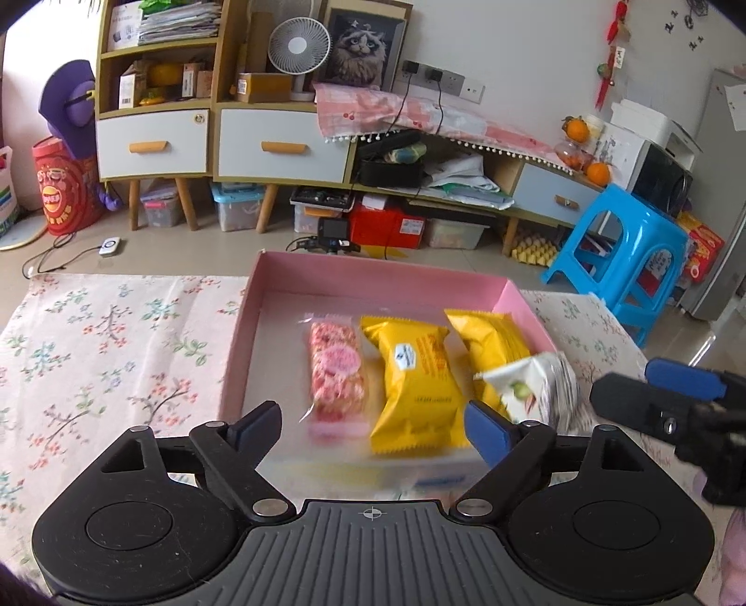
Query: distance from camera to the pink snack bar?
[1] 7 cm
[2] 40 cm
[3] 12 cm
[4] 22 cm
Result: 4
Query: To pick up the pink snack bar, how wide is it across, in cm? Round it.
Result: 3 cm
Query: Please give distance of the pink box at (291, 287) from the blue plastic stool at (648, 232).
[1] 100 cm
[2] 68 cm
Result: 1
